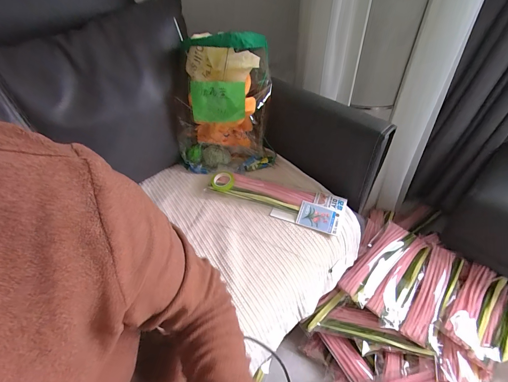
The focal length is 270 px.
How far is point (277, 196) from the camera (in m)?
0.690
